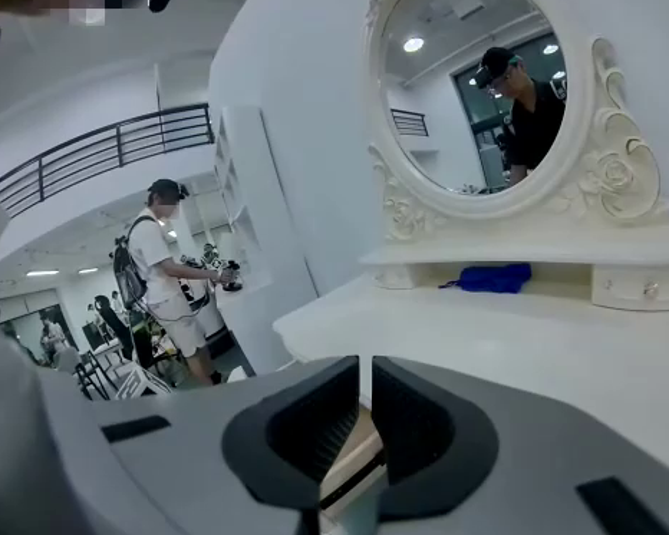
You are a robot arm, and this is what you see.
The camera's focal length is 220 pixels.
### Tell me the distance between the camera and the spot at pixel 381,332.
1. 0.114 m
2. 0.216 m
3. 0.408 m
3

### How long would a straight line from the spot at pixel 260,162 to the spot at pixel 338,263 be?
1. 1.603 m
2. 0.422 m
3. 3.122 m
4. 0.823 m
4

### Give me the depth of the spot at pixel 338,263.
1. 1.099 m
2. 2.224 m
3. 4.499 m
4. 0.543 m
1

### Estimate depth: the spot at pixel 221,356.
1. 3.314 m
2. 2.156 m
2

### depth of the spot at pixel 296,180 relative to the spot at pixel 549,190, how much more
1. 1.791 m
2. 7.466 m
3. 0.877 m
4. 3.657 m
3

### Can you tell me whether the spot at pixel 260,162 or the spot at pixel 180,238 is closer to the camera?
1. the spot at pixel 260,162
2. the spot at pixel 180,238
1

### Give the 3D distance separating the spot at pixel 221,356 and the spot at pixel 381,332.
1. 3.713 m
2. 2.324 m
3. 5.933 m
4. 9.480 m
2

